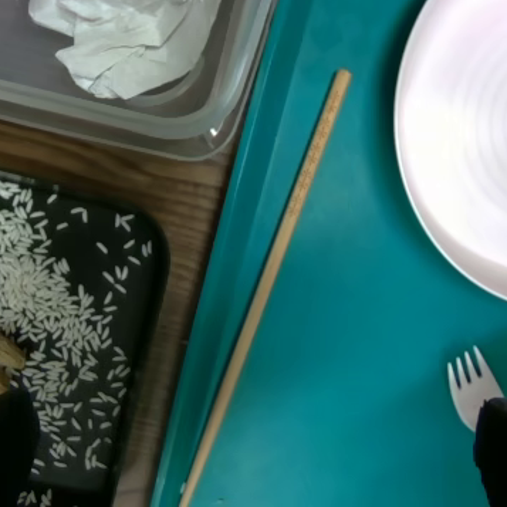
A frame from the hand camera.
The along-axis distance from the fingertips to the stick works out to 6 inches.
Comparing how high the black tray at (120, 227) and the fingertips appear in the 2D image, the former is higher.
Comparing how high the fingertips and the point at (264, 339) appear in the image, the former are lower.
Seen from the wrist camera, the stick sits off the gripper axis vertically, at 2 inches up.
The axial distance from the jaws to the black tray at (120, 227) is 5 inches.
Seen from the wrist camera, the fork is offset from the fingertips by 5 inches to the right.
